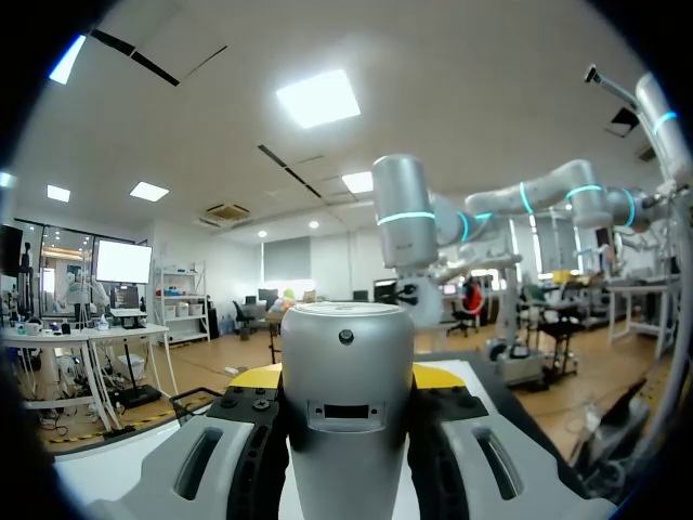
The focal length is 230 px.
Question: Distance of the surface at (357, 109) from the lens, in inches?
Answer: 68.4 inches

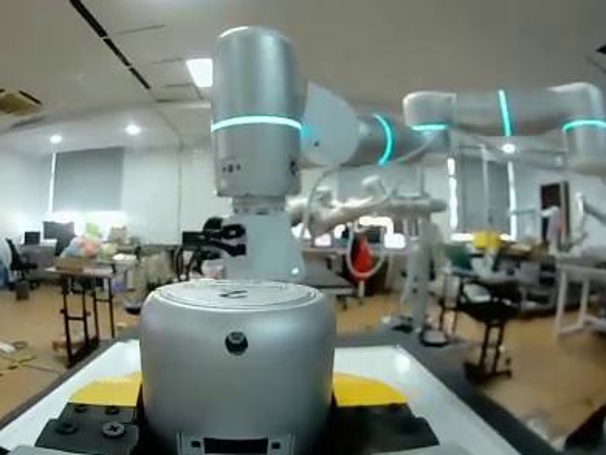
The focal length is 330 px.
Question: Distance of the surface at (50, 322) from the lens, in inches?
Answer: 100.7 inches

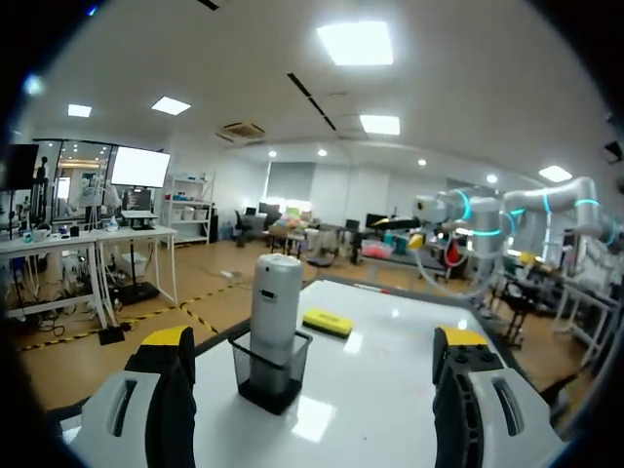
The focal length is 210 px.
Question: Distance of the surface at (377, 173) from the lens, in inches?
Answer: 192.0 inches

